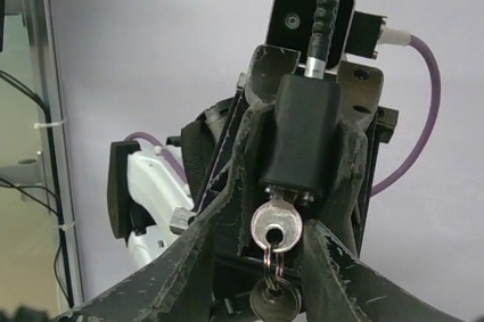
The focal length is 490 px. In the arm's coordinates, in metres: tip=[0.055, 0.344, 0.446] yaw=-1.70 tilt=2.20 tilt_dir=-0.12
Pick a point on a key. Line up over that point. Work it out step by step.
Key: pixel (276, 221)
Spot straight below the gripper: (255, 229)
Offset right in the image: about 0.005 m
Offset up in the image: about -0.014 m
Image right, in the arm's axes = (cos(yaw), sin(yaw)) = (cos(-1.70), sin(-1.70)) = (-0.129, -0.992)
Image up, in the arm's axes = (-sin(yaw), cos(yaw)) = (0.992, -0.129)
Move = offset right * image right + offset up * image up = 0.005 * (-0.129, -0.992) + (-0.014) * (0.992, -0.129) = (-0.015, -0.003) m
Goal = tip + move = (0.055, 0.344) + (-0.015, -0.003) = (0.040, 0.341) m
Distance to move = sqrt((-0.015)^2 + (-0.003)^2) = 0.015 m
Lined up before the move (within 0.02 m)? 0.015 < 0.02, so yes
